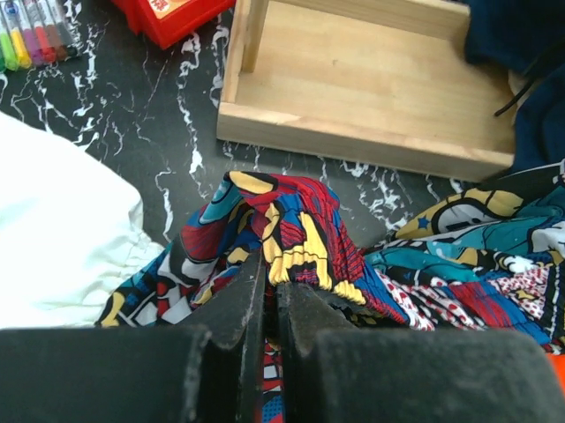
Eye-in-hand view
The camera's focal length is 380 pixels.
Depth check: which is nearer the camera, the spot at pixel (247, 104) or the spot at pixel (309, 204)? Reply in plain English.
The closer one is the spot at pixel (309, 204).
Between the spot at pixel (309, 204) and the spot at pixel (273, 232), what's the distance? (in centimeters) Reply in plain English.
Close to 1.9 centimetres.
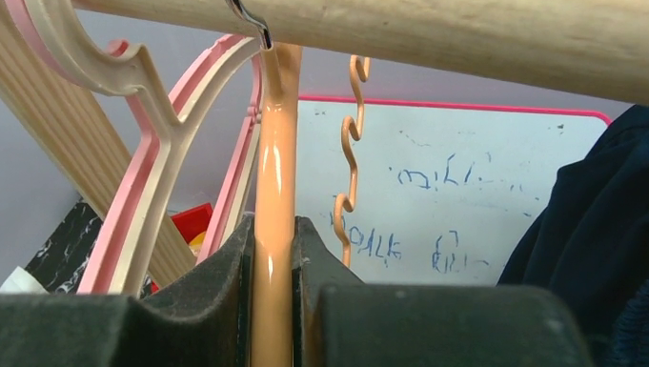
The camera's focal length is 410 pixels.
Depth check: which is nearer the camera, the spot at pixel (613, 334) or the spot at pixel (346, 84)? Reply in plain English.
The closer one is the spot at pixel (613, 334).
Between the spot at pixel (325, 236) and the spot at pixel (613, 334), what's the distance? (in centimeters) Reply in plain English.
Close to 43.5 centimetres.
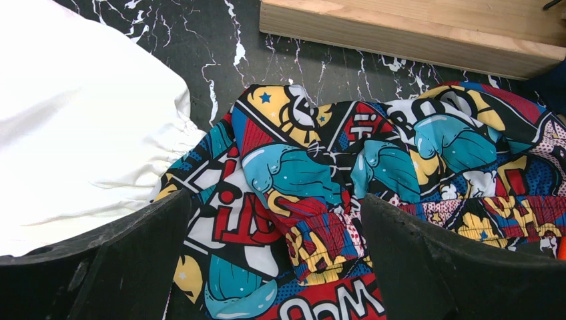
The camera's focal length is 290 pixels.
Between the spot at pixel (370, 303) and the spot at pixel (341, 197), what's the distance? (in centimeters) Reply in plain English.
Close to 9.8 centimetres.
